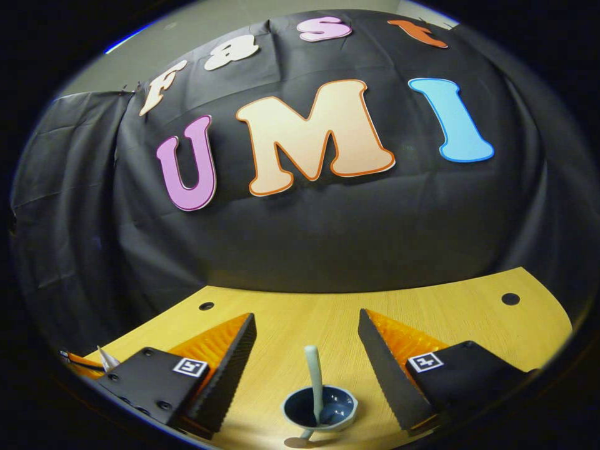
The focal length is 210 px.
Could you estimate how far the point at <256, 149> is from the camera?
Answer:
Roughly 477 mm.
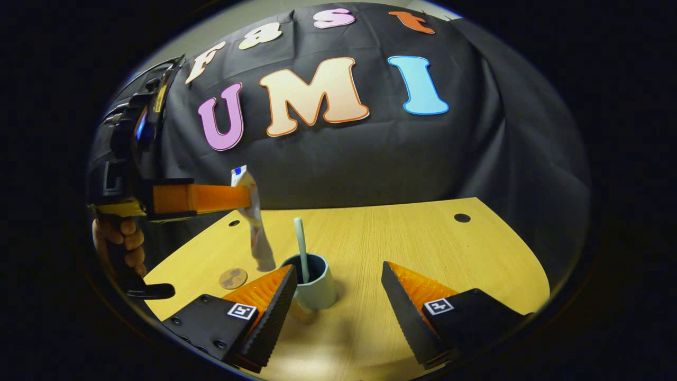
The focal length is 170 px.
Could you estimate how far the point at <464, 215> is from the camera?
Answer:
Roughly 414 mm.
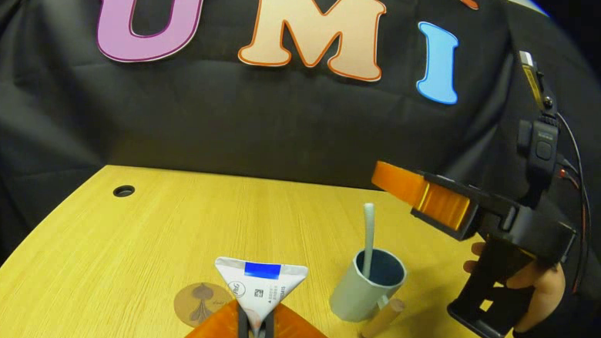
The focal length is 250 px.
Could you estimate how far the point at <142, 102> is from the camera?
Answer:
Roughly 477 mm.
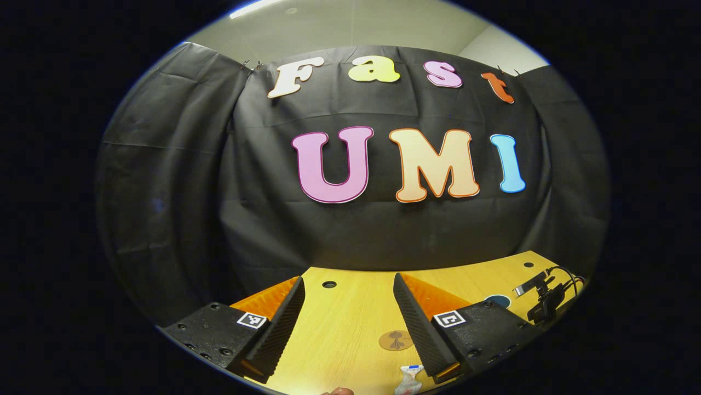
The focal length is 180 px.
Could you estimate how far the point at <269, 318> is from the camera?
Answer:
Roughly 69 mm.
